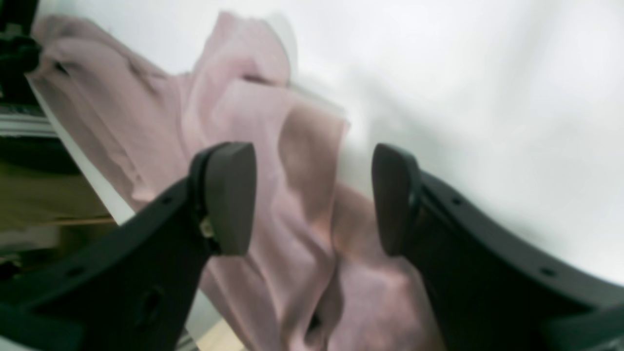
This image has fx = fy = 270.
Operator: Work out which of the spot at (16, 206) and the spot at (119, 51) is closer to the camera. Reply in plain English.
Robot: The spot at (119, 51), by the look of it.
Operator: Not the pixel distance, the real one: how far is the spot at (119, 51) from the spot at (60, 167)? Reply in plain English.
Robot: That's roughly 759 mm.
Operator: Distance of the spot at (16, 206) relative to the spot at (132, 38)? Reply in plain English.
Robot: Somewhere around 781 mm.
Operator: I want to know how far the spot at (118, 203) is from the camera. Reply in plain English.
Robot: Roughly 317 mm from the viewpoint.
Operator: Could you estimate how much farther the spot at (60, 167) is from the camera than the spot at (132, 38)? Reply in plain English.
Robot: Approximately 510 mm.
